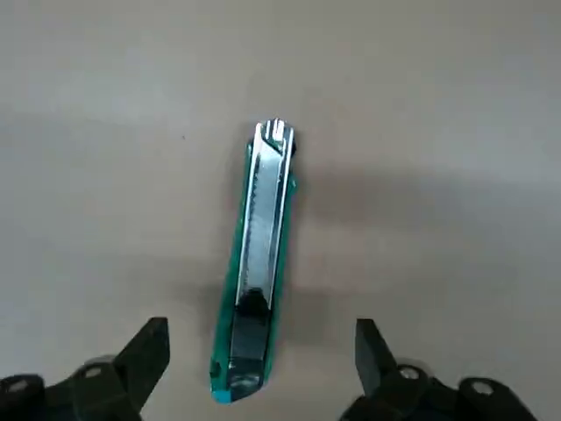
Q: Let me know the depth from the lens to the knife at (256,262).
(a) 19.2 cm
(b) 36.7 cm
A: a
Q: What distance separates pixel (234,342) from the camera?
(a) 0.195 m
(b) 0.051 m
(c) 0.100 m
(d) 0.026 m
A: a
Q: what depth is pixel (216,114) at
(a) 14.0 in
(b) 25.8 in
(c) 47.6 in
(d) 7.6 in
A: d
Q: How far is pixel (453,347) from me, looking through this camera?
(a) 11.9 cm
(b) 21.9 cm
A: b
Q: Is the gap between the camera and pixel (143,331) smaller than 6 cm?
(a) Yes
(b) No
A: b
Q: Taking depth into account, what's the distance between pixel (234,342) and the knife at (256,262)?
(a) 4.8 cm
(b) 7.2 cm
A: a
